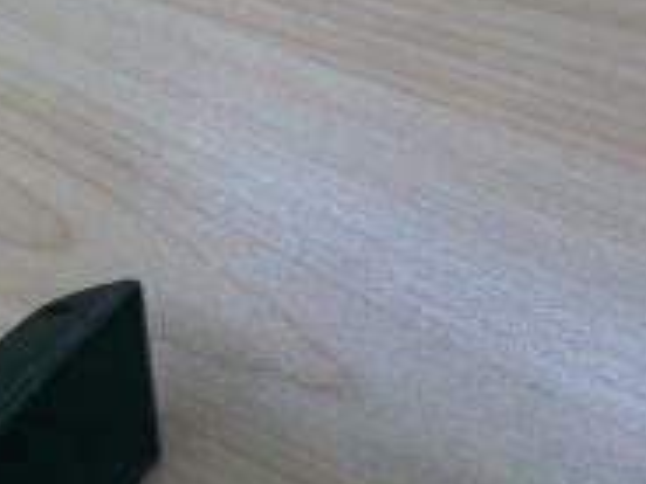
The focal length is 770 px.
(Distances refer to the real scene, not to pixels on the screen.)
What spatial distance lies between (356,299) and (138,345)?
1.33 inches

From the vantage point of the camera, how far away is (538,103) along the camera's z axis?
0.12 meters

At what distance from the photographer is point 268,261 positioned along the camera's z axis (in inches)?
4.44

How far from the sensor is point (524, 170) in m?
0.12

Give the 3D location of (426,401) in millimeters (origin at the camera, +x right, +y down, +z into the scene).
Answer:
(14, 21, 100)

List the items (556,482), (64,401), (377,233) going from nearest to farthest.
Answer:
1. (64,401)
2. (556,482)
3. (377,233)

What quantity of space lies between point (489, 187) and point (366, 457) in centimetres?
4.5

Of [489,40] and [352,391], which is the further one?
[489,40]

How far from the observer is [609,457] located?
9.3 cm

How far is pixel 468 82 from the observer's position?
0.414 feet

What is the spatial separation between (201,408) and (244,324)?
1.3 centimetres

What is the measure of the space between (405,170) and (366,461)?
46 mm

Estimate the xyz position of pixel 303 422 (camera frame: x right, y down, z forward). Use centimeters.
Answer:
(-0.2, 2.4, 10.0)

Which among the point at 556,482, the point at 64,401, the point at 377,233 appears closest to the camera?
the point at 64,401

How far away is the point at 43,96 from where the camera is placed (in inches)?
5.24

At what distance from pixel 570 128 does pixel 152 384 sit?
7.4cm

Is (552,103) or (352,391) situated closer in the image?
(352,391)

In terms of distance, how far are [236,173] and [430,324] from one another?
3.9 cm

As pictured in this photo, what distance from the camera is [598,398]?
0.319 ft

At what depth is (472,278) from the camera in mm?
108

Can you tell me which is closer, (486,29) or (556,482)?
(556,482)

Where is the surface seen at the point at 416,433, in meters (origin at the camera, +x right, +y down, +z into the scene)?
(0.012, 0.025, 0.098)

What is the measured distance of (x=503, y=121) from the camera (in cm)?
12.2
